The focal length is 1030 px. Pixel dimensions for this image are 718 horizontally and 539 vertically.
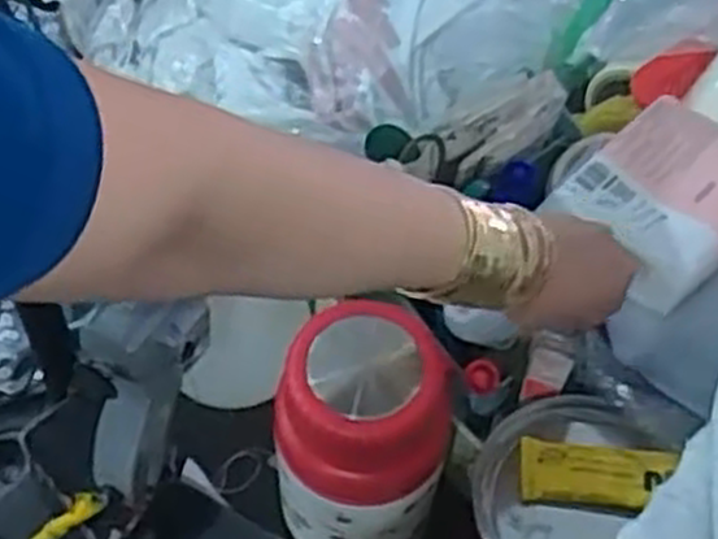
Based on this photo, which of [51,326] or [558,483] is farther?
[51,326]

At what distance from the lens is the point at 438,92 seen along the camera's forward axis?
1105 millimetres

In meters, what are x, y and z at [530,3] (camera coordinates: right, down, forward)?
(0.188, -0.292, 1.133)

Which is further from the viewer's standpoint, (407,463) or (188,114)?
(407,463)

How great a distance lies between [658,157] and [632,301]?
94 millimetres

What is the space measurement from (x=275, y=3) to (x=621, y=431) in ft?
2.334

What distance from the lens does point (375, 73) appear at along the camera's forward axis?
1.099 m

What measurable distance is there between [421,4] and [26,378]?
1.950 feet

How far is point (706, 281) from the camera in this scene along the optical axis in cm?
62.0

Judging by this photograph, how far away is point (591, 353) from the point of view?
63.8 centimetres

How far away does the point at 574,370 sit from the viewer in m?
0.641

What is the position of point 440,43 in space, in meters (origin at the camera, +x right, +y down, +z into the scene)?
(0.086, -0.238, 1.087)

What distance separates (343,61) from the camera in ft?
3.664

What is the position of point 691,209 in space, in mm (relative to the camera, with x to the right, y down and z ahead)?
(201, -36, 635)

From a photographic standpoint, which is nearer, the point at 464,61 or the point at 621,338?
the point at 621,338

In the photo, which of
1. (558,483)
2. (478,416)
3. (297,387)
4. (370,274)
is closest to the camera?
(370,274)

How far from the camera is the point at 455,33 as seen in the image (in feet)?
3.594

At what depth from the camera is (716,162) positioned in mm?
642

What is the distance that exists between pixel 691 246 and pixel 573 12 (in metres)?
0.592

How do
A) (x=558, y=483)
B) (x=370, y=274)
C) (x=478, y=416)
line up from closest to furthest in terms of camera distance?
(x=370, y=274) < (x=558, y=483) < (x=478, y=416)

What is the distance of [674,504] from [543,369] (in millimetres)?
315

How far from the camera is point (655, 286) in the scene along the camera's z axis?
2.032 ft

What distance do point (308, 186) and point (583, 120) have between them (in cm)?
45.7
